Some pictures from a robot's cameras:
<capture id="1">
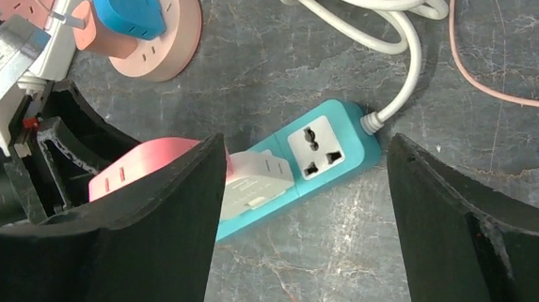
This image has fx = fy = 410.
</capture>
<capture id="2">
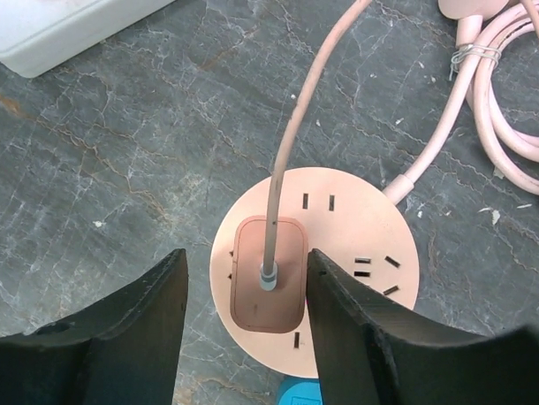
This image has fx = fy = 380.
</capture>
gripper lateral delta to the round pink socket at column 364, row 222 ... right: 6 centimetres
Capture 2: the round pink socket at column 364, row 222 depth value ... 18 centimetres
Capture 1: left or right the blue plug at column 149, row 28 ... left
